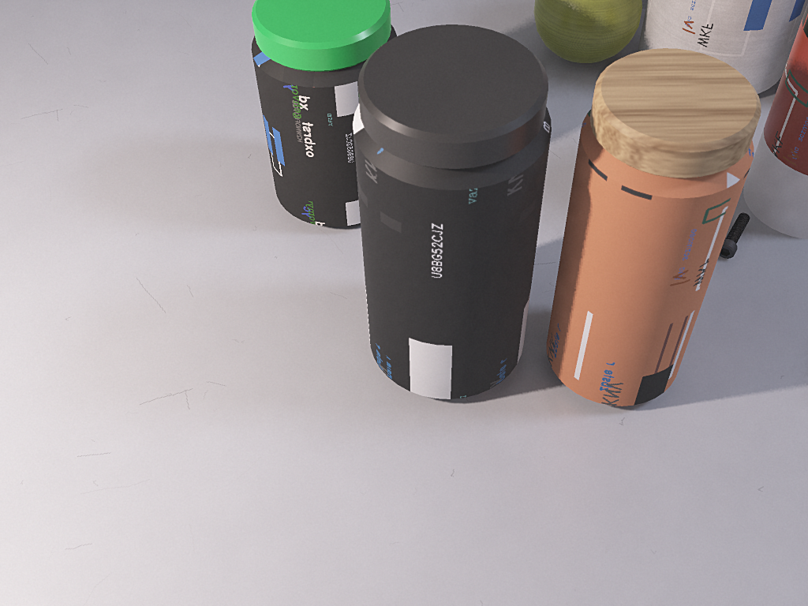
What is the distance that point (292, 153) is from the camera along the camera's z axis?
0.45 metres

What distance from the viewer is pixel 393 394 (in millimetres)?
419

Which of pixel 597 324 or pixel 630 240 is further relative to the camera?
pixel 597 324

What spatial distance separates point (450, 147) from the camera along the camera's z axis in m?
0.30

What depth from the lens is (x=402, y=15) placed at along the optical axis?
61.1 centimetres

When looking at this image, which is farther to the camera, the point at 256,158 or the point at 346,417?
the point at 256,158

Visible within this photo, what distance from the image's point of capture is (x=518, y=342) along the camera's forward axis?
407 mm

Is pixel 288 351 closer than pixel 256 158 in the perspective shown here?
Yes

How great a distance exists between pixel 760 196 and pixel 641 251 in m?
0.18

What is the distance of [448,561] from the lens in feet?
1.21

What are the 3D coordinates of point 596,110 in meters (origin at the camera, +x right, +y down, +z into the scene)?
(0.065, -0.065, 0.315)

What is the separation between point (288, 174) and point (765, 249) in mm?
244

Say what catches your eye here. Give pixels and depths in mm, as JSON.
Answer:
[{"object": "jar", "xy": [647, 219], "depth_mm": 319}]

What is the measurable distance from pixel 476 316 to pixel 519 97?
3.67 inches

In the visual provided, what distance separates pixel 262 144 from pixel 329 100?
123 millimetres

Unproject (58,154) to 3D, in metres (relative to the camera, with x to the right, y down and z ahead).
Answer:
(-0.197, -0.085, 0.529)

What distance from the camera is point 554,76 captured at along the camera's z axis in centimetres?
56.5

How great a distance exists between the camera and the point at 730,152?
0.990 feet
